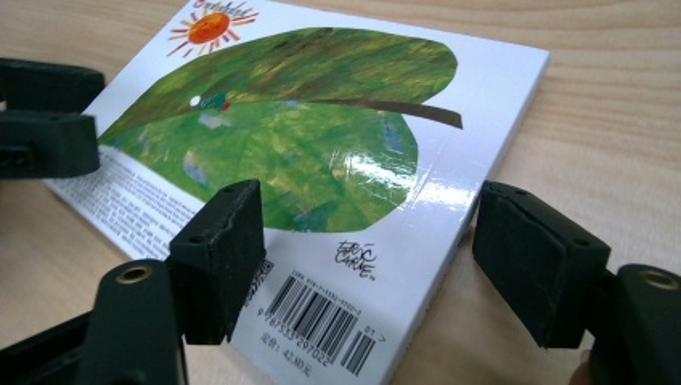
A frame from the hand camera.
In terms of depth, which comes first from the camera: the spot at pixel x=440, y=230 or the book at x=305, y=137?
Options: the spot at pixel x=440, y=230 | the book at x=305, y=137

the spot at pixel x=440, y=230

What distance is the spot at pixel x=142, y=146 from the camera at?
Options: 0.149 m | 0.291 m

0.149 m

Need depth of the spot at pixel x=416, y=249 from the camera.
Options: 0.194 m | 0.088 m

0.088 m

Of the spot at pixel x=469, y=129 and the spot at pixel x=299, y=113, which has the smaller depth?
Options: the spot at pixel x=299, y=113 | the spot at pixel x=469, y=129

the spot at pixel x=469, y=129

